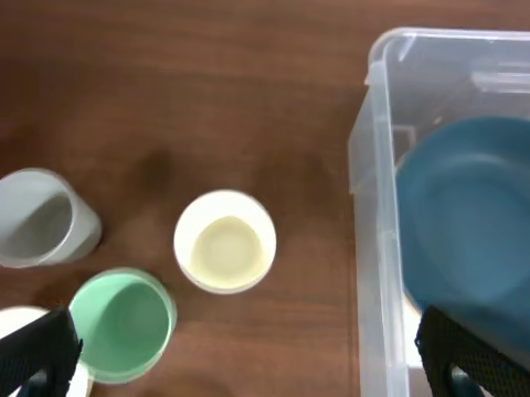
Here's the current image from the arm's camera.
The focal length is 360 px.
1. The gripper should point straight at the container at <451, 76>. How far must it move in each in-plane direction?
161 millimeters right, 35 millimeters up.
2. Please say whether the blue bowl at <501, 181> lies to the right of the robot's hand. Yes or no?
Yes.
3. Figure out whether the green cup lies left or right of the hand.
Left.
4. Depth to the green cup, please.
334 millimeters.
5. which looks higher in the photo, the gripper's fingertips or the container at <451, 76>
The container at <451, 76>.
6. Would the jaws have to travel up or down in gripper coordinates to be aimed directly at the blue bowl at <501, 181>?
Down.
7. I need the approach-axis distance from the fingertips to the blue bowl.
244 millimeters.
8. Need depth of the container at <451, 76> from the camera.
288 millimeters.
